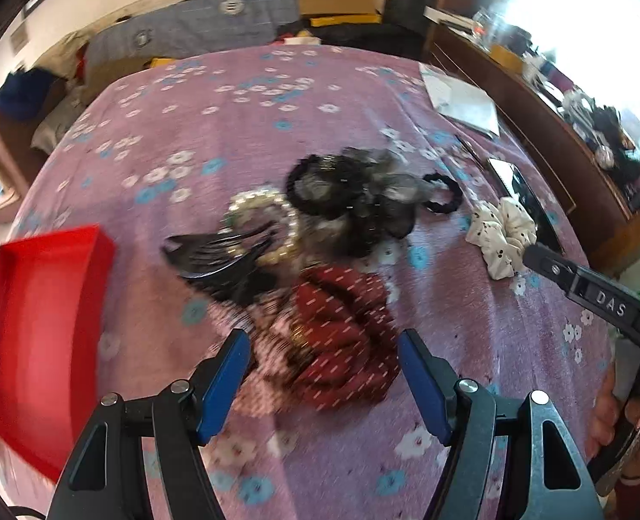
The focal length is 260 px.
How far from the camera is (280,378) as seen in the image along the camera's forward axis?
0.460ft

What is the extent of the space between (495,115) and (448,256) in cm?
39.6

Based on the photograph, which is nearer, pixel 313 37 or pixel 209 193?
pixel 209 193

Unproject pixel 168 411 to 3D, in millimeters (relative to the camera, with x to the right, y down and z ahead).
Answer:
(-45, 44, 58)

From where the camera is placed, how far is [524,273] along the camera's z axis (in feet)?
0.736

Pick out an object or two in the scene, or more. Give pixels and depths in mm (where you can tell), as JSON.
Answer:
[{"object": "checked scrunchie", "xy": [267, 346], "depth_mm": 149}, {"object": "purple flowered cloth", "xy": [249, 119], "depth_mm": 297}, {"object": "dark red dotted scrunchie", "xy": [344, 334], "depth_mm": 133}, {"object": "red tray", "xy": [48, 329]}]

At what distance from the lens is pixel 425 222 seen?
0.790ft

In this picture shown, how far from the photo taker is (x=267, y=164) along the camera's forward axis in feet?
0.848

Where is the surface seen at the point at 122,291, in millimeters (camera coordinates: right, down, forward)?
(-172, 27, 181)

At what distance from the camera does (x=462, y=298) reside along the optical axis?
20.6cm

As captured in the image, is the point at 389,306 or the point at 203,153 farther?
the point at 203,153

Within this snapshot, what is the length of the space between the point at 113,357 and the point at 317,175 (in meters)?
0.223

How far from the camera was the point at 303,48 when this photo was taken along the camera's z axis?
1.426 feet

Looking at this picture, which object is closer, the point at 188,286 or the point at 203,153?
the point at 188,286

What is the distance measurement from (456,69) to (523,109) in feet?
1.277

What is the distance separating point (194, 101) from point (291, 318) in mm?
371

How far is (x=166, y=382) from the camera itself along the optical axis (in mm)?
154

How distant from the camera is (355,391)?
12.9cm
